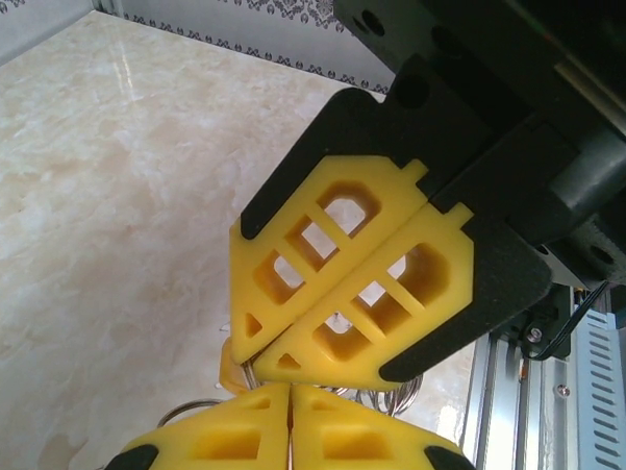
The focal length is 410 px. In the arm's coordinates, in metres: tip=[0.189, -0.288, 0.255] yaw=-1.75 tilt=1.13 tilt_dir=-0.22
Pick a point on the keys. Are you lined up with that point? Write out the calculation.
Keys: pixel (250, 375)
Going straight down, the gripper lands: below the image
Gap right in the image ≈ -0.010 m
Gap up in the image ≈ 0.008 m
Image right, in the arm's axes = (cos(yaw), sin(yaw)) = (cos(-1.75), sin(-1.75)) = (-0.178, -0.984)
Image up, in the arm's axes = (-sin(yaw), cos(yaw)) = (0.984, -0.178)
Move = gap right × image right + gap up × image up = -0.010 × (-0.178, -0.984) + 0.008 × (0.984, -0.178) = (0.010, 0.008) m
Target = tip + move = (0.189, -0.288) + (0.010, 0.008) = (0.199, -0.280) m
Length of the move = √(0.010² + 0.008²) = 0.013 m
Lined up (within 0.02 m)? 0.013 < 0.02, so yes
